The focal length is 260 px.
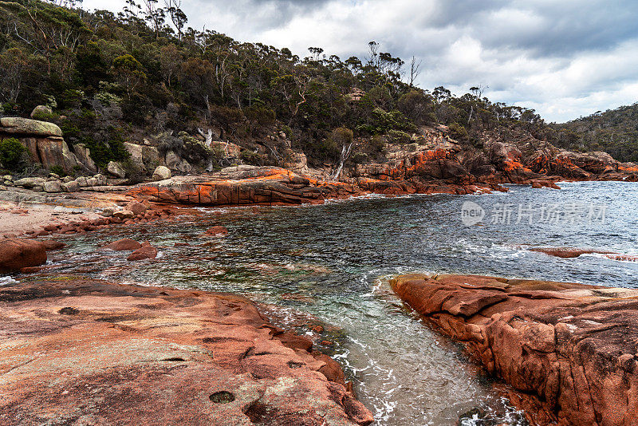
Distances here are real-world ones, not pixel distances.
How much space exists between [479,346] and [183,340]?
6.89 metres

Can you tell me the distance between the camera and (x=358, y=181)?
53188mm

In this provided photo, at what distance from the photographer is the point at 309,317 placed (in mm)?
8359

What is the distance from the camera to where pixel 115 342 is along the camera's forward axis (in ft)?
14.8

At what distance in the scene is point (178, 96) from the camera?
45.8 metres

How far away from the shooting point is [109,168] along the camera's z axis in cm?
3116

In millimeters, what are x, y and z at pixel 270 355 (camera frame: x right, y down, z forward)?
(-981, 2895, 5215)

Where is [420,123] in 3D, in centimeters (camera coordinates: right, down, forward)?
(3117, -2751, 7862)

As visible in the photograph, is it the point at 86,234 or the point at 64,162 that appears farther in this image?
the point at 64,162

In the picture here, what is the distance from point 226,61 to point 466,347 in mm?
68853

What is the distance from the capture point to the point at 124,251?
14047 millimetres

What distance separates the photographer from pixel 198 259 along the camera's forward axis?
13469 mm

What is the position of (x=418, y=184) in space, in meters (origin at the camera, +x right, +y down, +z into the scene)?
(20.01, -5.71, 51.69)

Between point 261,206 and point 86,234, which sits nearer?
point 86,234

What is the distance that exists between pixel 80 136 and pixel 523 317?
1702 inches

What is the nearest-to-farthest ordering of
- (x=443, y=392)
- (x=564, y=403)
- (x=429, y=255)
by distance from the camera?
(x=564, y=403) < (x=443, y=392) < (x=429, y=255)

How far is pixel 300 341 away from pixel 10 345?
5170mm

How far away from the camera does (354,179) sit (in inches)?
2146

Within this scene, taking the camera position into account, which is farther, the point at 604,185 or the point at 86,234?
the point at 604,185

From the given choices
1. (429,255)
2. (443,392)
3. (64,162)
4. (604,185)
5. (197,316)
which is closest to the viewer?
(443,392)

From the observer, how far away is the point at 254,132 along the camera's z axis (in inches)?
2068

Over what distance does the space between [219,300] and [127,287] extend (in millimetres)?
3148

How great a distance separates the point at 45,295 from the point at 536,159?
94.6 meters
